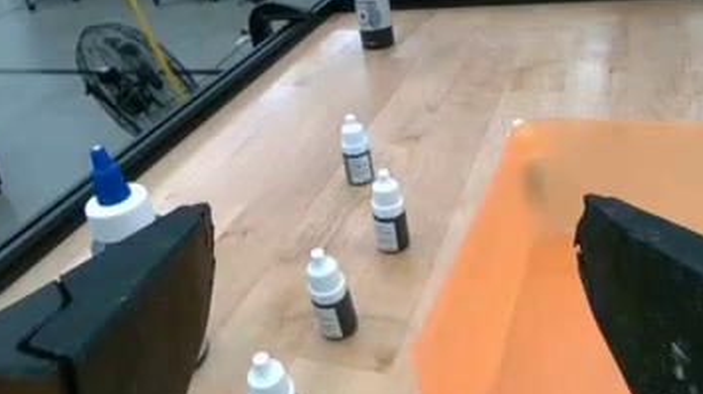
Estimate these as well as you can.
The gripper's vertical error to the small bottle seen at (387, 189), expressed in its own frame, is 11.0 centimeters down.
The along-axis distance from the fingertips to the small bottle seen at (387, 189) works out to 22.2 centimeters.
